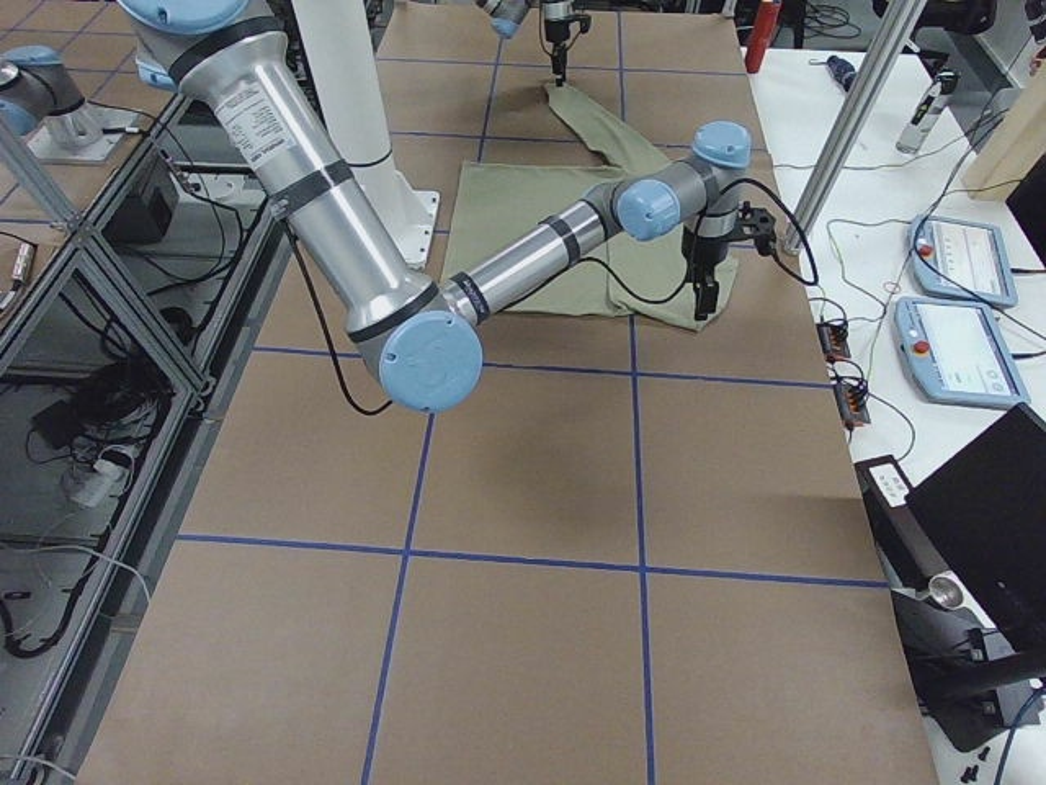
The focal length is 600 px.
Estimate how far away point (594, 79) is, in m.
1.906
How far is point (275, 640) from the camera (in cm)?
94.5
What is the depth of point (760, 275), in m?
1.400
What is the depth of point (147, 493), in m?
1.907
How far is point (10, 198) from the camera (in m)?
1.590
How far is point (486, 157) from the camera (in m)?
1.662
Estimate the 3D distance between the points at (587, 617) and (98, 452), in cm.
173.0
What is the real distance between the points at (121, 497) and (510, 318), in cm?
141.4
